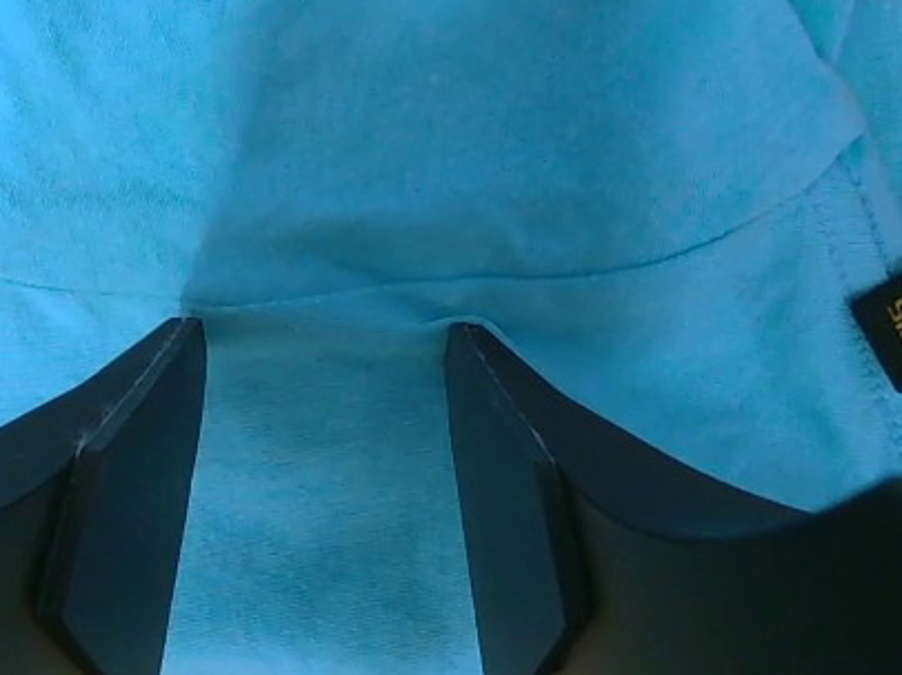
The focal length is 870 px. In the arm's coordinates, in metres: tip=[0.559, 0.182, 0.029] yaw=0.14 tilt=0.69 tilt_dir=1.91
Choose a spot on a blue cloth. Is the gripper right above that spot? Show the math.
Blue cloth: at (596, 32)
Going straight down, the gripper lands at: (327, 324)
Offset right in the image ≈ 0.044 m
Offset up in the image ≈ 0.052 m
Image right, in the arm's axes = (cos(yaw), sin(yaw)) = (cos(0.14), sin(0.14)) = (0.990, 0.140)
Image up, in the arm's axes = (-sin(yaw), cos(yaw)) = (-0.140, 0.990)
Move = offset right * image right + offset up * image up = 0.044 * (0.990, 0.140) + 0.052 * (-0.140, 0.990) = (0.036, 0.058) m
New position = tip + move = (0.559, 0.182) + (0.036, 0.058) = (0.595, 0.240) m
Length of the move = sqrt(0.036^2 + 0.058^2) = 0.068 m
Lined up (within 0.02 m)? 0.068 >= 0.02, so no
